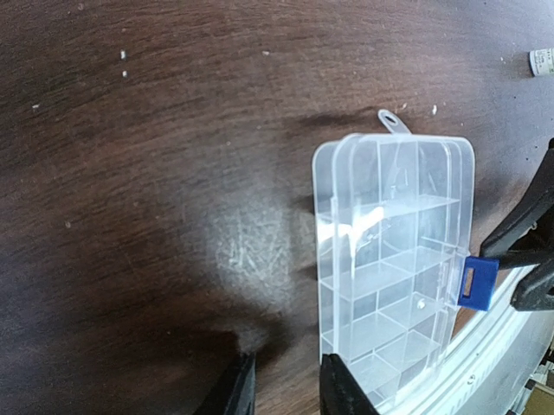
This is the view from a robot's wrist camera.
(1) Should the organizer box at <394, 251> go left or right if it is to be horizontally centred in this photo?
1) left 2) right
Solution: 1
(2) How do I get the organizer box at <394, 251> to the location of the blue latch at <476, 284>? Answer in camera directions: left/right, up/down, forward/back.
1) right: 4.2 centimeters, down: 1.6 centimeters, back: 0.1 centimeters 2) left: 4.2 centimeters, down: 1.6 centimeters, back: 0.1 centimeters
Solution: 1
